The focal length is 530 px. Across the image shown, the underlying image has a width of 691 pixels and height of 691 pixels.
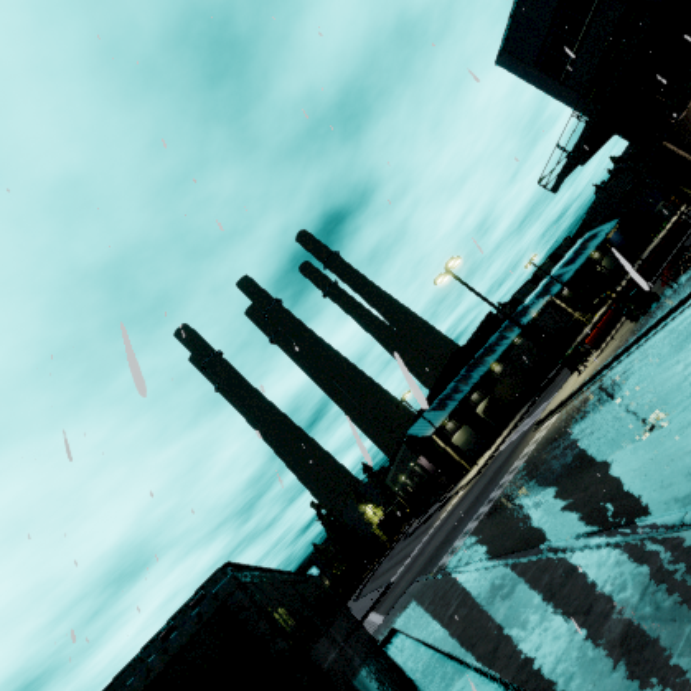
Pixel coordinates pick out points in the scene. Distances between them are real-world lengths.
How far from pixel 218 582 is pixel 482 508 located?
26.2 meters

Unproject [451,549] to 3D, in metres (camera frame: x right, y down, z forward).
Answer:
(5.46, 10.25, 27.82)

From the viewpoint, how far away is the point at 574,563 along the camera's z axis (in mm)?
9488

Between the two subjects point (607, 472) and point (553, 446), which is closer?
point (607, 472)

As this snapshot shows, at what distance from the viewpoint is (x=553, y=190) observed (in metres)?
29.4

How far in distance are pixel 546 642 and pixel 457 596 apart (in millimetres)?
8807

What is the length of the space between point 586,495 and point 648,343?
9.73 metres

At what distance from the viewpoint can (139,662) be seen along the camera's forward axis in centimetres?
434

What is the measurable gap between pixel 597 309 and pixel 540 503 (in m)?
49.9

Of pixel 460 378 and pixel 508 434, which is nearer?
pixel 508 434

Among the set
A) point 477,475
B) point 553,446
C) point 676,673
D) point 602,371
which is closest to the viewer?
point 676,673

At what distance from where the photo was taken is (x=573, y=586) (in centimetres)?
881

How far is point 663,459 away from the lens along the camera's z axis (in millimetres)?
10012

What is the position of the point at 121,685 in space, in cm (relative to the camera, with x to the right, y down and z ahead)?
(-167, 252, 429)

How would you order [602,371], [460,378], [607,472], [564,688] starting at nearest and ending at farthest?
[564,688] → [607,472] → [602,371] → [460,378]

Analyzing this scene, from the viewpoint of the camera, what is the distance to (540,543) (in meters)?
13.6

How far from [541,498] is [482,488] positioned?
19.6 meters

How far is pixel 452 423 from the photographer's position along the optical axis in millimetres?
63868

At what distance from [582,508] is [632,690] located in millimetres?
7402

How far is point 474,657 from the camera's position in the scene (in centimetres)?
1085

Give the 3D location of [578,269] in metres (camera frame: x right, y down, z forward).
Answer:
(33.17, -11.01, 73.09)

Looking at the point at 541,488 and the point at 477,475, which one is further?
the point at 477,475

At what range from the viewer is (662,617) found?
590 centimetres
